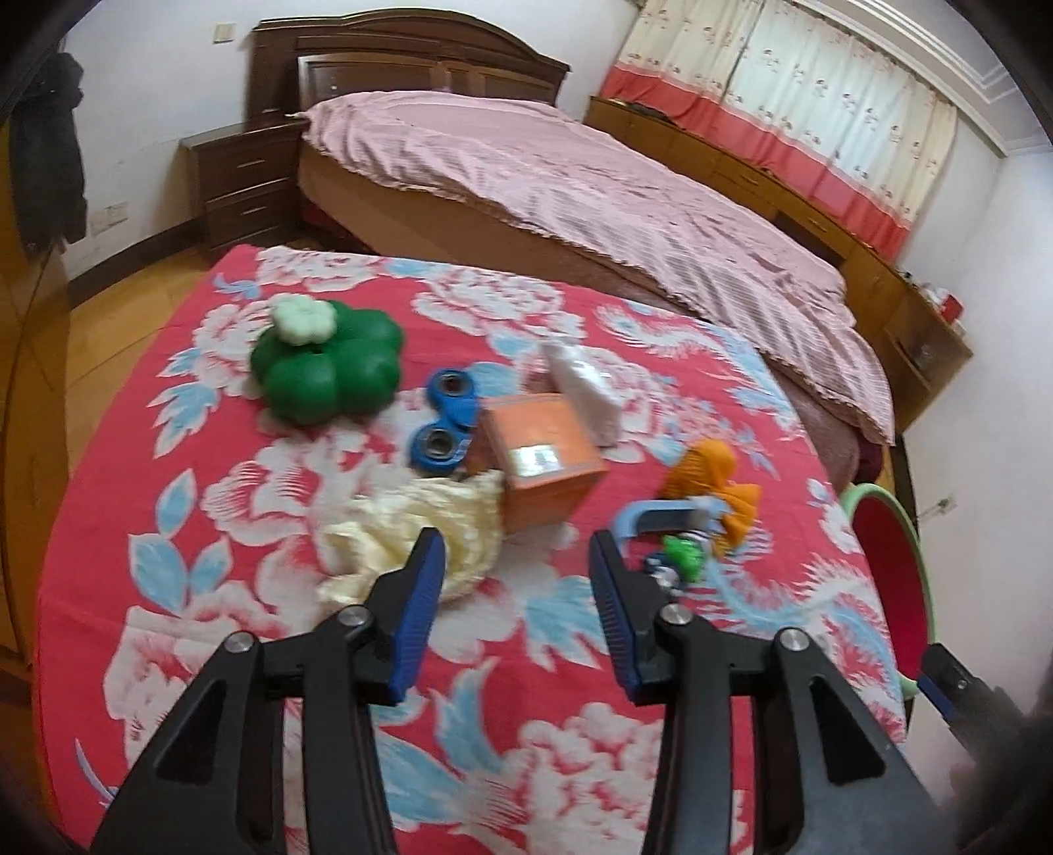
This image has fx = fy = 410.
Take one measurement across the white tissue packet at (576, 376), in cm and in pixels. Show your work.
Real size ≈ 7.5 cm
Edge pixels: (549, 338), (620, 436)
Apparent size = √((620 - 549)² + (436 - 338)²) = 121 px
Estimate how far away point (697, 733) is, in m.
0.047
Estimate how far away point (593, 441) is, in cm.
23.3
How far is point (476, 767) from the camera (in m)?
0.117
